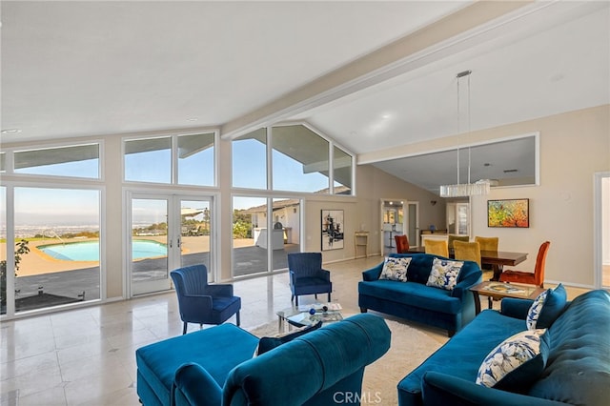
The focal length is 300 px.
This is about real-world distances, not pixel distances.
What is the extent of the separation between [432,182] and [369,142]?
13.5 feet

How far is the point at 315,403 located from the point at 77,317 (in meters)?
4.53

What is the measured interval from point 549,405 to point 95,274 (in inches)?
238

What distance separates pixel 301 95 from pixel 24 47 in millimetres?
3296

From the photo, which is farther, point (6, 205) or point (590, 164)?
point (590, 164)

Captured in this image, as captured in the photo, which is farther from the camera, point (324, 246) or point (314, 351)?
point (324, 246)

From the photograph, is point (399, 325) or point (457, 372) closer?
point (457, 372)

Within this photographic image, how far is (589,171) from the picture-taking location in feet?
19.8

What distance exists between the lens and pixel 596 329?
182cm

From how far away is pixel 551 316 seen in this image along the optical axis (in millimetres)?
2443

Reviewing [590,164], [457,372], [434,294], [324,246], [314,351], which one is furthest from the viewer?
[324,246]

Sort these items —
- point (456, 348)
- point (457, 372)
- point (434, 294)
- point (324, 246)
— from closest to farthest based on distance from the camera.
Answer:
point (457, 372)
point (456, 348)
point (434, 294)
point (324, 246)

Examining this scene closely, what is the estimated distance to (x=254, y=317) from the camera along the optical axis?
14.7 feet

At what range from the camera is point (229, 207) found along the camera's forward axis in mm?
6848

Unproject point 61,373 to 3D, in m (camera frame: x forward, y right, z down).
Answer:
(2.93, -2.35, 1.64)

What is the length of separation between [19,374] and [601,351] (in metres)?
4.55

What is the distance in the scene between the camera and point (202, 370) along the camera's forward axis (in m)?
1.69

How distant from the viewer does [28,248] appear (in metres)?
4.60

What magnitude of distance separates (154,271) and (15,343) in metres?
2.34

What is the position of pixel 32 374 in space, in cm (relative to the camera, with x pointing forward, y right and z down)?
(292, -261, 164)

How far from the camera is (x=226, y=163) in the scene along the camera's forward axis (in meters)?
6.85

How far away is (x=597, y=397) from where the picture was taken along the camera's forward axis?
124 cm

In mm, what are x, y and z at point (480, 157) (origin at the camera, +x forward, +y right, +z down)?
(8734, 5054, -1301)
